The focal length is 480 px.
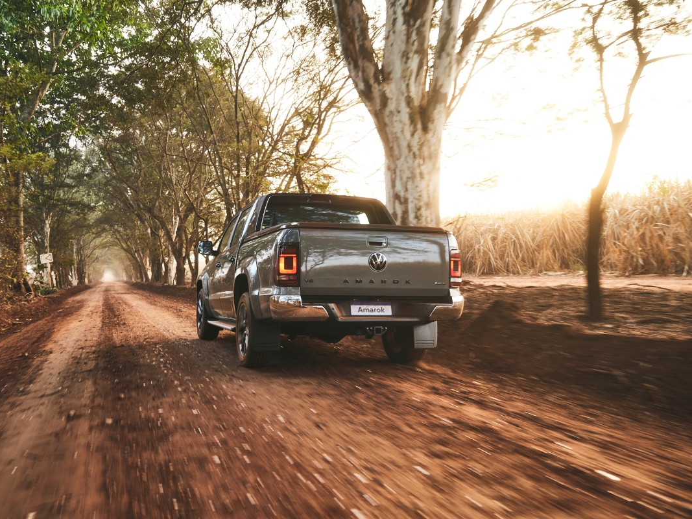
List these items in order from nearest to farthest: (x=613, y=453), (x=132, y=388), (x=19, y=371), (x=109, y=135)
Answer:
(x=613, y=453)
(x=132, y=388)
(x=19, y=371)
(x=109, y=135)

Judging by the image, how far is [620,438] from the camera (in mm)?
3155

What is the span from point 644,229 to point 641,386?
5.57 meters

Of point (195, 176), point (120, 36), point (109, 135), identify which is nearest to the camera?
point (120, 36)

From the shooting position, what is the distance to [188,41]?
36.9 ft

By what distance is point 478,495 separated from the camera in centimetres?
234

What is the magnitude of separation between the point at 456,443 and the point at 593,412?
4.54ft

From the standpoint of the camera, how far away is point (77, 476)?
2.57m

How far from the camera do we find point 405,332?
17.9 feet

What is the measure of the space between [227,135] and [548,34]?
45.4ft

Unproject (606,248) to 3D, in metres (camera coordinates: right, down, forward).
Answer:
(5.14, -0.22, 9.64)

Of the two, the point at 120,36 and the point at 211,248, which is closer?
the point at 211,248

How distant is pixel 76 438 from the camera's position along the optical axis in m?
3.17

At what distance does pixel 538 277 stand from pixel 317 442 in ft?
27.9

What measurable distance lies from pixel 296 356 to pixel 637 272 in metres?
6.52

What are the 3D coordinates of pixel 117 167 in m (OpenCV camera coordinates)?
(-12.75, -5.15, 26.58)

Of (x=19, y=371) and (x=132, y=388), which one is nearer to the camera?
(x=132, y=388)

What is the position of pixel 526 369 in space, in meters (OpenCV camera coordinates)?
(1.91, 1.16, 5.15)

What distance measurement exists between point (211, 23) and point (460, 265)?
39.0 ft

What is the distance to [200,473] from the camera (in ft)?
8.52

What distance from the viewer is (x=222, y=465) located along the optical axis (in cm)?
271

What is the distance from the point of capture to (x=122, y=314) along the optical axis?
43.3 feet
